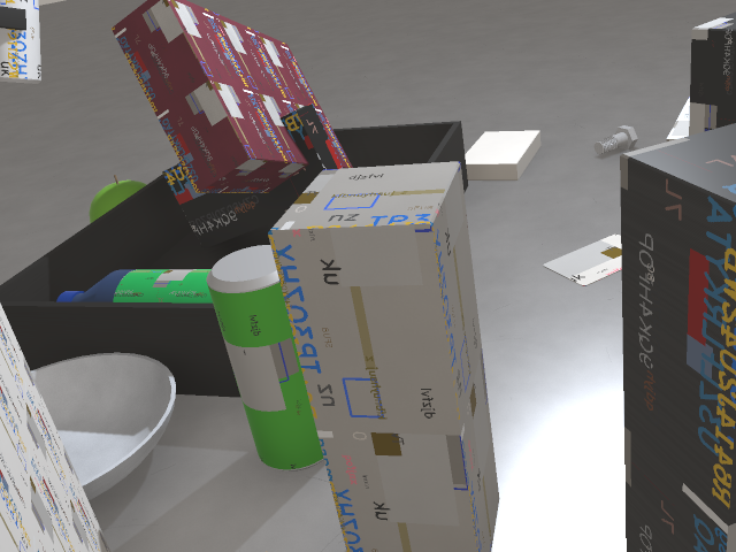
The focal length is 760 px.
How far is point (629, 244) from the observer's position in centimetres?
27.7

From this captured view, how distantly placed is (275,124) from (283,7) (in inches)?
81.63

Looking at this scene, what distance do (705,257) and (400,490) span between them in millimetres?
175

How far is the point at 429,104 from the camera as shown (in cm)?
119.3

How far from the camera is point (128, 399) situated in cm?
55.5

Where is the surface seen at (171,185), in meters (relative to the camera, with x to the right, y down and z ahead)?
(-0.197, -0.091, 0.778)

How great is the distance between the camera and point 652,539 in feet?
1.066

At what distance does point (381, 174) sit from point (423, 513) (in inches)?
6.10

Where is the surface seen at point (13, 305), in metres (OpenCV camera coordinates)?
(-0.264, 0.022, 0.581)

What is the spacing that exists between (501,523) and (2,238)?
0.770 metres

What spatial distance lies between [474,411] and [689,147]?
154mm

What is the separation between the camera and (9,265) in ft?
2.840

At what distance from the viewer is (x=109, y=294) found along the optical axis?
0.604 meters

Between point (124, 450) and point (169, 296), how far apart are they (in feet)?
0.403

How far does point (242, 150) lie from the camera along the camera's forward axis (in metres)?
0.615

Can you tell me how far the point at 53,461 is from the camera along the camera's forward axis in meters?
0.355

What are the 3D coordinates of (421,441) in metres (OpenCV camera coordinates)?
(0.023, 0.071, 0.326)

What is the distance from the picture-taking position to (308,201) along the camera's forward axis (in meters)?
0.317
